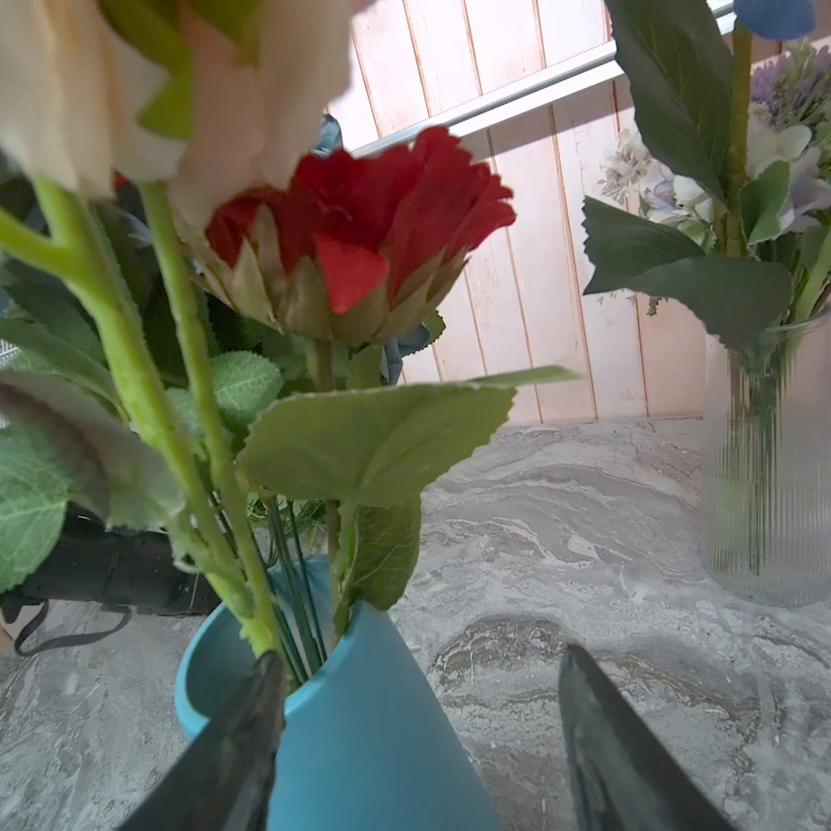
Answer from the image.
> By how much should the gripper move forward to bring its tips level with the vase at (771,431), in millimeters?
I'd say 201 mm.
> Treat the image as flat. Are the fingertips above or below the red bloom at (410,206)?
In the image, the fingertips are below the red bloom at (410,206).
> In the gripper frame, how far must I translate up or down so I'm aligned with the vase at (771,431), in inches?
The up/down offset of the vase at (771,431) from the tool axis, in the tool frame, is 2.4 in down.
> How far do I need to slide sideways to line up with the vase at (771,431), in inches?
Should be 9.3 in to the right.
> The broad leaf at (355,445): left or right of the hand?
Left, that's it.
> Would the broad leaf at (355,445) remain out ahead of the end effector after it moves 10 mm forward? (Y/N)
Y
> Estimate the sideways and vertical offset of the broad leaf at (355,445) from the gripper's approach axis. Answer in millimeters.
You'd move 12 mm to the left and 35 mm up.
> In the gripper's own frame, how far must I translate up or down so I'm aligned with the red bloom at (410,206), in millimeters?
For the arm to point straight at the red bloom at (410,206), its up/down shift in the gripper's frame is 80 mm up.
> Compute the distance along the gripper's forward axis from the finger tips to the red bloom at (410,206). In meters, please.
0.033 m more.
